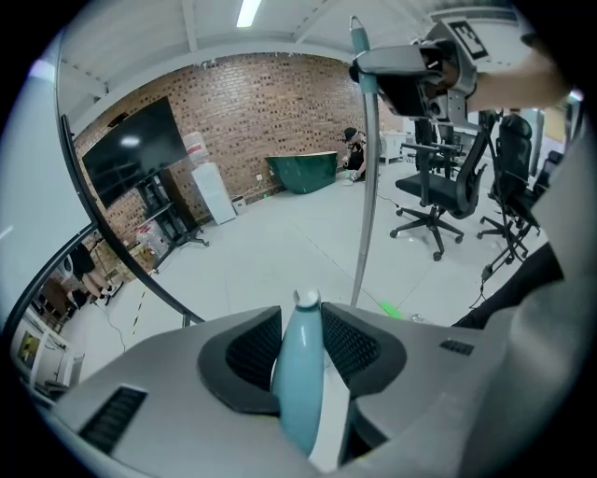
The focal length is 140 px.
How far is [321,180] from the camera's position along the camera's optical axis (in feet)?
6.85

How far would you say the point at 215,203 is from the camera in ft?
5.47

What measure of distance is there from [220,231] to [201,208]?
0.64 m

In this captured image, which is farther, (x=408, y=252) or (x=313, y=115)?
(x=313, y=115)

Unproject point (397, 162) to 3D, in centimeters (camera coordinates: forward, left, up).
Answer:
(293.9, -252.2, 186.6)

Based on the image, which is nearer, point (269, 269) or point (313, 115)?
point (269, 269)

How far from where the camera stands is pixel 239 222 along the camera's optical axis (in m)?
1.74

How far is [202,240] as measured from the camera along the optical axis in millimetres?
1404

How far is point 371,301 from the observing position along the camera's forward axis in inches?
26.29

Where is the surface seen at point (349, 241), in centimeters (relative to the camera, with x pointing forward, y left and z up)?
(107.6, -39.4, -4.6)

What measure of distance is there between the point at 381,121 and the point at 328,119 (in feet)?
5.60

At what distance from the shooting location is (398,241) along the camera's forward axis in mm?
959

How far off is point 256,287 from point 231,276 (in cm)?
25.9

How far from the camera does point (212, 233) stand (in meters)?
1.66

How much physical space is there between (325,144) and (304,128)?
50.7 centimetres

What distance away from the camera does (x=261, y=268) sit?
102.6 centimetres

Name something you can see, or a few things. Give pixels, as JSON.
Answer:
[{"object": "pale blue handle", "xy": [299, 373]}]

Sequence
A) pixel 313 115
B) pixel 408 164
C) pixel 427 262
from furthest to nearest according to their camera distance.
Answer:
pixel 408 164, pixel 313 115, pixel 427 262
